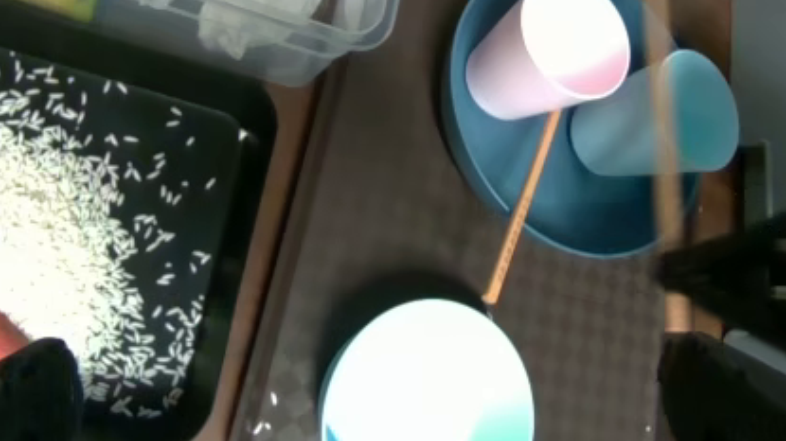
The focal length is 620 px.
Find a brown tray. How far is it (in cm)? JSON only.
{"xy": [393, 235], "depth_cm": 37.7}
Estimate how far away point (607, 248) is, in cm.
38.7
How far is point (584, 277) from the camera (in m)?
0.42
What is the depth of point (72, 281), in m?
0.30
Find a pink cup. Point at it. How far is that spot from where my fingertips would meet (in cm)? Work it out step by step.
Where the fingertips would meet: pixel (359, 368), depth ≈ 9.5 cm
Pink cup: pixel (548, 63), depth ≈ 35.3 cm
Ahead = object depth - fingertip depth = 35.3 - 9.5 = 25.8 cm
Right of the fingertips ≈ 10.5 cm
Down from the fingertips ≈ -8.4 cm
Straight-line distance = √(ahead² + right² + down²) = √(25.8² + 10.5² + (-8.4)²) = 29.1 cm
